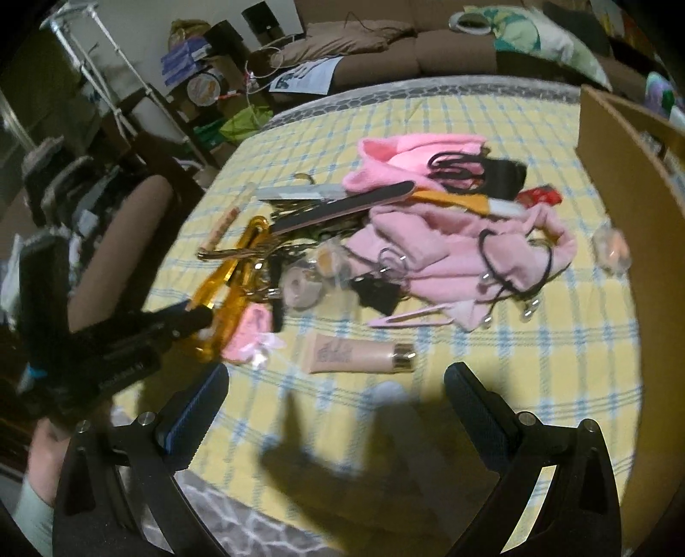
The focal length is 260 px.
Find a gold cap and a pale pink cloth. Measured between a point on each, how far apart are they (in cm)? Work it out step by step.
Gold cap: at (404, 357), depth ≈ 14.1 cm
Pale pink cloth: at (450, 253), depth ≈ 15.8 cm
Gap in the image plane ≈ 7.1 cm
Depth gap = 15.8 - 14.1 = 1.7 cm
Distance = sqrt(gap in the image plane^2 + depth gap^2) = sqrt(7.1^2 + 1.7^2) = 7.3 cm
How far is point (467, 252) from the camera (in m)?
0.153
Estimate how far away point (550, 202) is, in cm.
16.1
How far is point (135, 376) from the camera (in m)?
0.111
